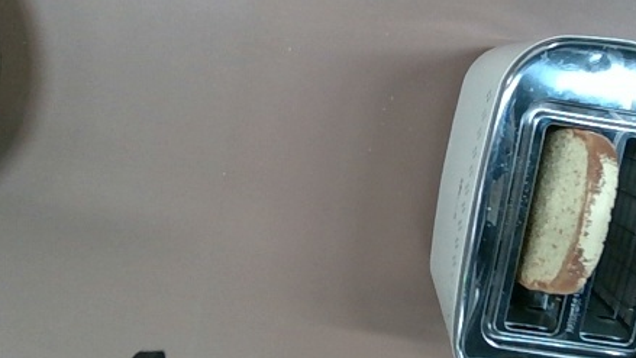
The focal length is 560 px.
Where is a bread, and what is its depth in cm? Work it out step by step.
Location: (567, 212)
Opposite edges: (553, 292), (589, 131)
Size in pixels = sqrt((589 - 553)^2 + (292 - 131)^2) = 165 px
Real size ≈ 10.0 cm
Depth = focal length * real size / size in pixels = 560 * 10.0 / 165 = 33.9 cm
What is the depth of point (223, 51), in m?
0.514
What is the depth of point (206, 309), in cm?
55.3
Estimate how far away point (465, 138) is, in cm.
43.7
